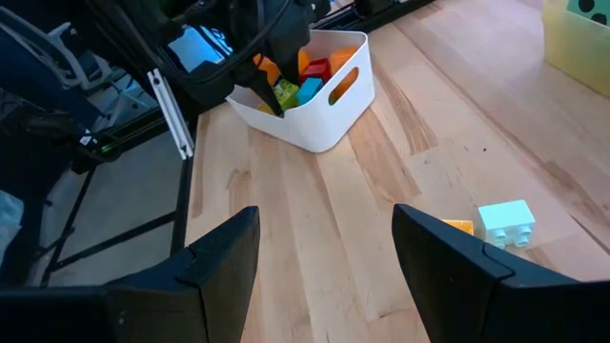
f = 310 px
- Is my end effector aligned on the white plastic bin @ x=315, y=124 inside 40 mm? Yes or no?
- yes
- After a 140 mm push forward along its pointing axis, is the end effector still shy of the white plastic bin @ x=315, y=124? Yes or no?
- yes
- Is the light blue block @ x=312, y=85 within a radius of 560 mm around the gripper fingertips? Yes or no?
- yes
